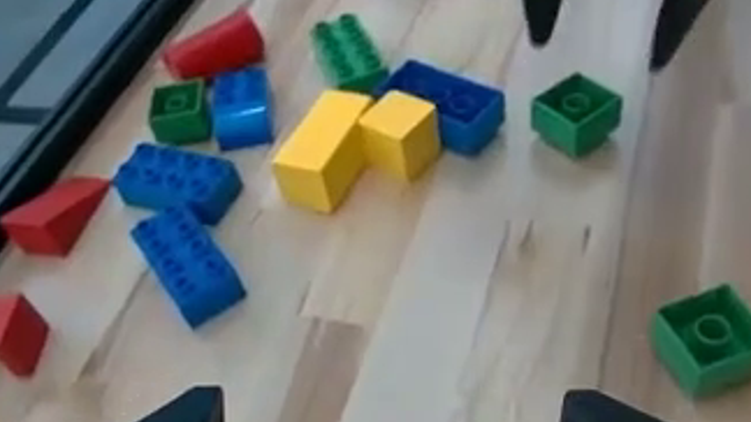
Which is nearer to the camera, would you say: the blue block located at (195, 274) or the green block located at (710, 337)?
green block
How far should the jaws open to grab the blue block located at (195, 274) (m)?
0.030
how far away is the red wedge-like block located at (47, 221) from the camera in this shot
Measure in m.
0.396
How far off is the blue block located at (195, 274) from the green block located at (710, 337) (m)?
0.222
